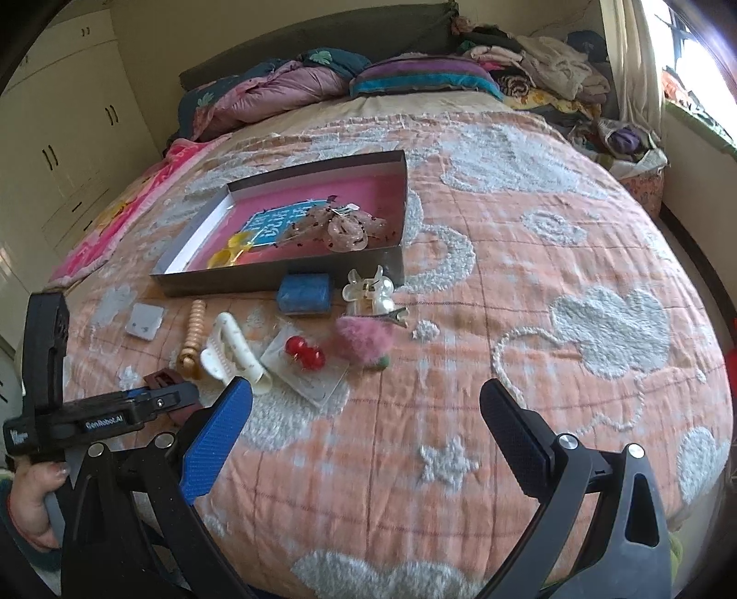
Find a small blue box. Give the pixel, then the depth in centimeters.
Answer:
(303, 293), 22.0 centimeters

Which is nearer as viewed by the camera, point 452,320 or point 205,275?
point 452,320

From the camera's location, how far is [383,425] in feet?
0.552

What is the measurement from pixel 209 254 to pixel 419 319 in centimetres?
28.8

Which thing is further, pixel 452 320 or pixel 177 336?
pixel 177 336

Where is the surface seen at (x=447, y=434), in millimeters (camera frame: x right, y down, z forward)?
(50, 80, 155)

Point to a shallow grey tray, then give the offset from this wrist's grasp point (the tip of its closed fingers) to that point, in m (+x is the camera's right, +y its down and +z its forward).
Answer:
(221, 281), offset (-0.145, -0.058, 0.126)

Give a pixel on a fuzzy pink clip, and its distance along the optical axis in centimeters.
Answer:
[364, 338], 18.0 centimeters

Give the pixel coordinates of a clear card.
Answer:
[303,352]

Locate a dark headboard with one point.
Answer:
(313, 44)

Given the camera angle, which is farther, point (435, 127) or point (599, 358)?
point (435, 127)

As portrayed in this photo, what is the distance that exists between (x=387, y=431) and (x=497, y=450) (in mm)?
71

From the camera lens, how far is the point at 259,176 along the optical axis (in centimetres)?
40.2

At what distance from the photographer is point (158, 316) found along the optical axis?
25.8cm

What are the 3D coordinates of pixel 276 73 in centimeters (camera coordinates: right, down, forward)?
(-43.4, -111.4, 98.3)

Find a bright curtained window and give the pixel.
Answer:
[690,51]

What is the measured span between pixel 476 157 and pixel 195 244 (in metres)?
0.456

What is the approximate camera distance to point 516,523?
10.9cm

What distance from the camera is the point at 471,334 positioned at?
19.5 cm

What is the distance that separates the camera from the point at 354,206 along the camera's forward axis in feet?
0.886

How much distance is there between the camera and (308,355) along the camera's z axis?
19.3cm

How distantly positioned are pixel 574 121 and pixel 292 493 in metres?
1.858

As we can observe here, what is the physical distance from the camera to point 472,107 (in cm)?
65.8
